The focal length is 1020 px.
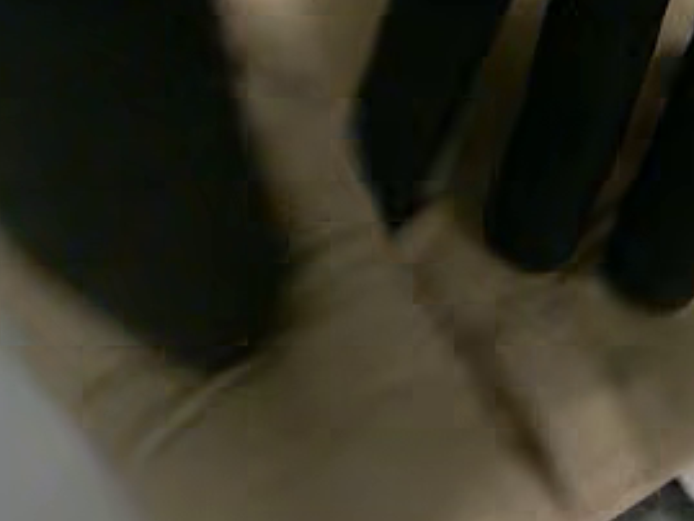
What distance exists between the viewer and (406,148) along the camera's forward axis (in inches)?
5.74

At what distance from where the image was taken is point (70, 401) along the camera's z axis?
12.8 centimetres

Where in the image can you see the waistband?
(396, 439)

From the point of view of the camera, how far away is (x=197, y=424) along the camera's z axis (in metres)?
0.128

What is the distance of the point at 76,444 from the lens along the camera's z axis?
12.7 cm

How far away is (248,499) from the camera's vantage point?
12.5 cm
